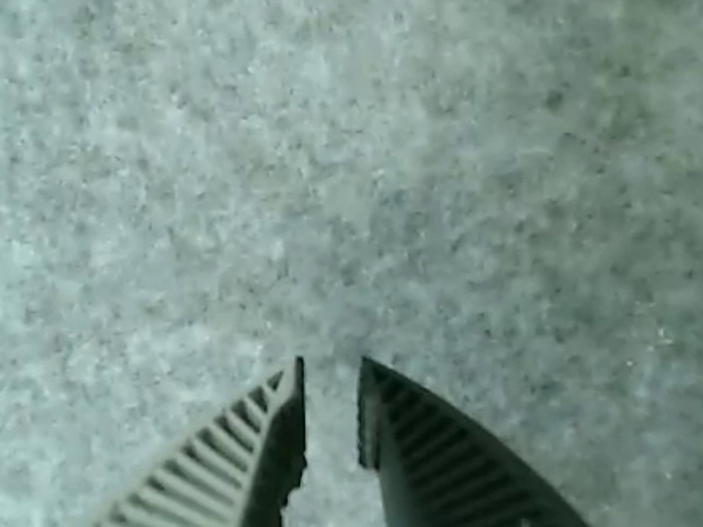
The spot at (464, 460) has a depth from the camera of 9.5cm.
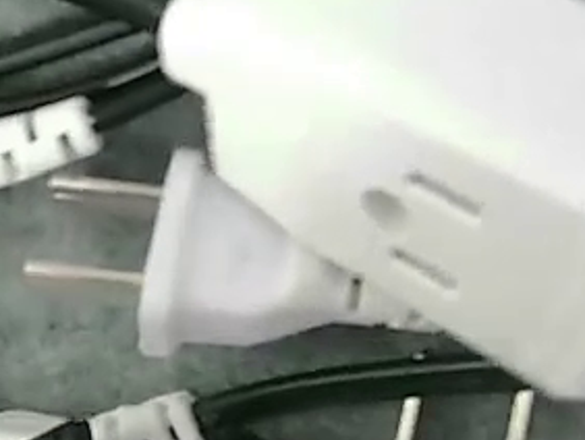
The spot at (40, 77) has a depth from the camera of 13.3cm.
